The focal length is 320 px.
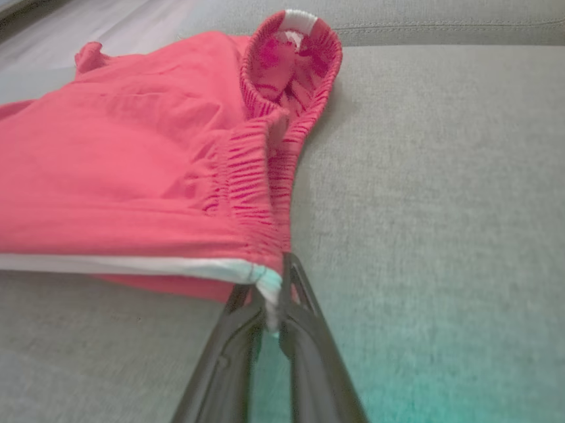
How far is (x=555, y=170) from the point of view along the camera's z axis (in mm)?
149

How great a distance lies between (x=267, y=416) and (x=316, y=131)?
0.142 meters

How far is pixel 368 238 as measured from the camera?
131 millimetres

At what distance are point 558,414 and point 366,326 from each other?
57 mm

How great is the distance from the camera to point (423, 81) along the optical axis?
217mm

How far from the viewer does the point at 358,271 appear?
4.78 inches

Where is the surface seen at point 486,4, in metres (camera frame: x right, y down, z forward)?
(0.237, -0.242, 0.397)

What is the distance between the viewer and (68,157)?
0.170 metres

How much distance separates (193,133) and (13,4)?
265.1 centimetres

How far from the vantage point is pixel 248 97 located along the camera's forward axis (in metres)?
0.176

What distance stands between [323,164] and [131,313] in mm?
109

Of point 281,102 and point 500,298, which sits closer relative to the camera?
point 500,298

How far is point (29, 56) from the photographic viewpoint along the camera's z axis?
1.607 meters

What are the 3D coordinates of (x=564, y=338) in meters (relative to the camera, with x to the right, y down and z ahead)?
(0.089, 0.040, 0.100)

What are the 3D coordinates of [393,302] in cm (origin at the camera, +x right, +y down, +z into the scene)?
(3.8, 3.2, 11.2)

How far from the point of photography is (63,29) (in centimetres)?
184.5

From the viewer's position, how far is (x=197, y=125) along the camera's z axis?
16.8 cm

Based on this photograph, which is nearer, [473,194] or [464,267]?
[464,267]

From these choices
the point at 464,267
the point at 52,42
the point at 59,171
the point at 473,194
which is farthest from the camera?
the point at 52,42

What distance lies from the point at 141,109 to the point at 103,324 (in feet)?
0.411

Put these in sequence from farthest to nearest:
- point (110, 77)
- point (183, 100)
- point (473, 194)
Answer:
point (110, 77)
point (183, 100)
point (473, 194)

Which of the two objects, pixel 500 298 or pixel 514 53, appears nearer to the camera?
pixel 500 298

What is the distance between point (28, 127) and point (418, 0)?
0.437 metres
